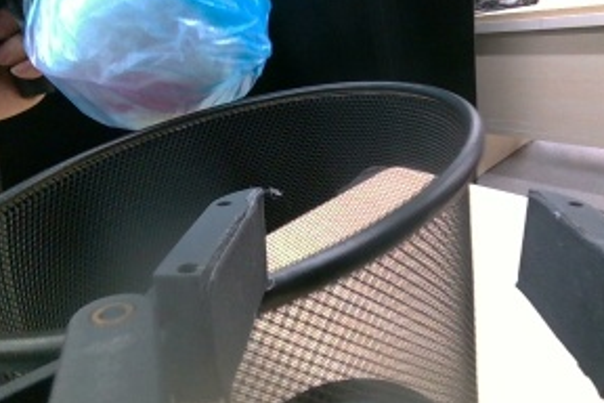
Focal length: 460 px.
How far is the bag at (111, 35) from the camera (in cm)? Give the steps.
True span ~ 14.4 cm
Endpoints: (26, 35), (267, 35)
Span in pixels = 267 - 26 = 241 px
Depth = focal length * true span / span in pixels = 460 * 14.4 / 241 = 27.5 cm
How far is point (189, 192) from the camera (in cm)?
28.2
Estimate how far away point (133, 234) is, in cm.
26.5
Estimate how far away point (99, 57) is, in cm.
26.1
